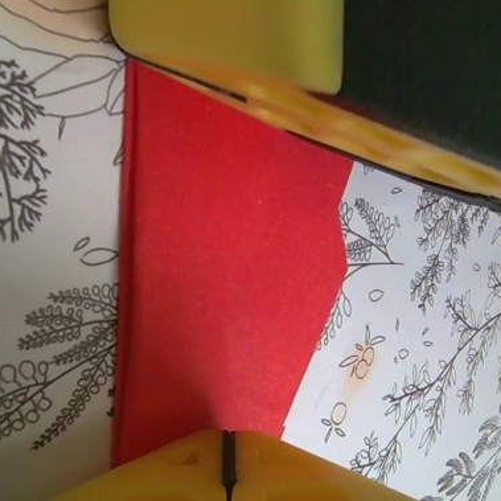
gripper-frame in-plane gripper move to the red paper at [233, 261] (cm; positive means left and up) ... -0.1, 3.1
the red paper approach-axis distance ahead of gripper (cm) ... 1.7
